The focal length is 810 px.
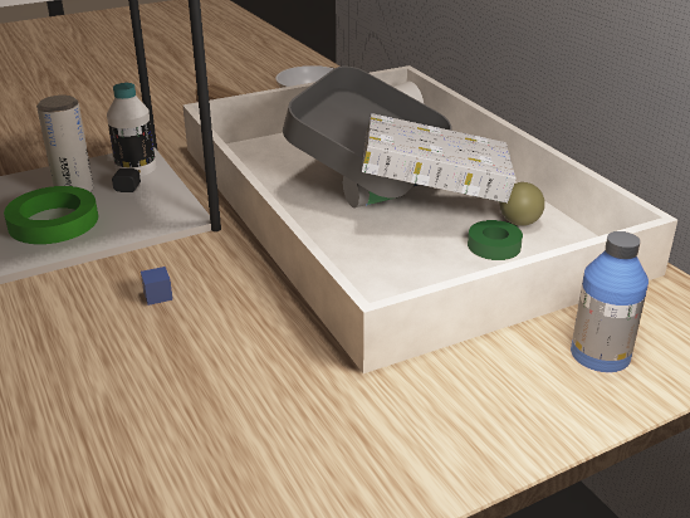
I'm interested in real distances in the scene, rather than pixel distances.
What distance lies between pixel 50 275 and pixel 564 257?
59.3 centimetres

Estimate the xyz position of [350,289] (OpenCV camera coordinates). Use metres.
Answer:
(0.005, 0.030, 0.803)

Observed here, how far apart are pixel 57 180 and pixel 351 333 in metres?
0.51

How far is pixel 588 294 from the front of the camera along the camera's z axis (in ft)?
2.57

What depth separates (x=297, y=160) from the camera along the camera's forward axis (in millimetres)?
1225

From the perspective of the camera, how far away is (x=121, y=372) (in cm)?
81.2

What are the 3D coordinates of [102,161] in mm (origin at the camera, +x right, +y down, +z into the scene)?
(-364, -146, 1207)

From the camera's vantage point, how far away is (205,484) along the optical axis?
0.69 metres

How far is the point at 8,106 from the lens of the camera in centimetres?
142.8

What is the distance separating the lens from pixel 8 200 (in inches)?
43.39

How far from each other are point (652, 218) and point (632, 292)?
212 mm

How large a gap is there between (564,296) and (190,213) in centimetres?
49.1

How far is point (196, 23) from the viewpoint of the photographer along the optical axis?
904 millimetres

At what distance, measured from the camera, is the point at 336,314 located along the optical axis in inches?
33.08

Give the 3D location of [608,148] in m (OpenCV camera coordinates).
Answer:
(0.490, -0.204, 1.504)

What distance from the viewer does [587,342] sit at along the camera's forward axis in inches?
31.69
